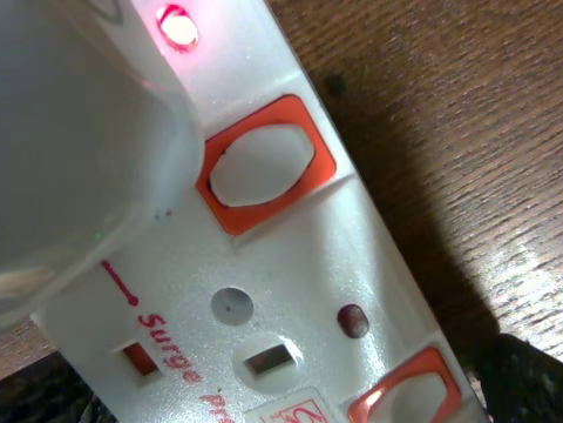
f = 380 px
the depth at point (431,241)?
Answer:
0.087 m
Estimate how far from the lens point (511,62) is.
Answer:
0.075 m
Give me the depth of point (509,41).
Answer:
0.074 m
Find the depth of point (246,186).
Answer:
0.062 m
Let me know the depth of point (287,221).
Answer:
0.064 m
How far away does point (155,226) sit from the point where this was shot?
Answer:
0.063 m
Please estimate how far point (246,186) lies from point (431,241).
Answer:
0.049 m
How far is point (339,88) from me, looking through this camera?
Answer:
0.080 m
